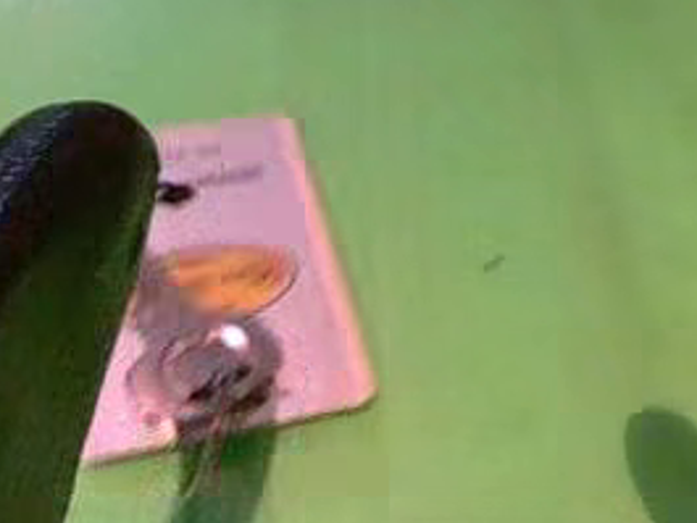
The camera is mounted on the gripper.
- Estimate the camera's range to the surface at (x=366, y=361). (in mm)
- 193 millimetres
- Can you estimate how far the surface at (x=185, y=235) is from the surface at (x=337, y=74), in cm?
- 6.1 centimetres
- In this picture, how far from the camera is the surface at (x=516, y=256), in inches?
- 8.3 inches
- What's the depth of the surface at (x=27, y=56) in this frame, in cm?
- 25.0 centimetres
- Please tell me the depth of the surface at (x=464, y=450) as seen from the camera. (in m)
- 0.184 metres
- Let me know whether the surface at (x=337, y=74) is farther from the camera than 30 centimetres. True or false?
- false
